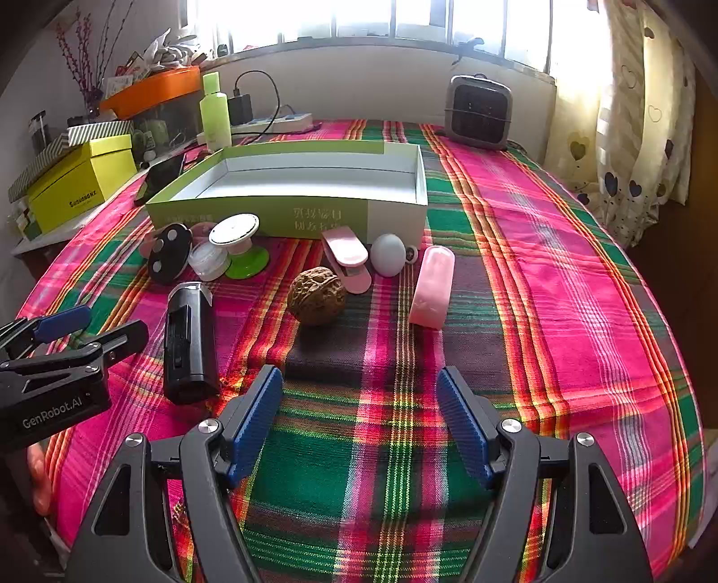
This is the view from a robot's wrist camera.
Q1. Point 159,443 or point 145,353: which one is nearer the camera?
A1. Point 159,443.

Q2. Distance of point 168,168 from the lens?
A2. 33.0 cm.

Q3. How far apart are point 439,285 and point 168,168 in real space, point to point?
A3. 44.5 cm.

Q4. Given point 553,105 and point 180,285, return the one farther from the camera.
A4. Point 553,105.

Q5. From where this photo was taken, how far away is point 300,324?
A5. 14.5 cm.

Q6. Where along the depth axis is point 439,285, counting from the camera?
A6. 13.3 cm.

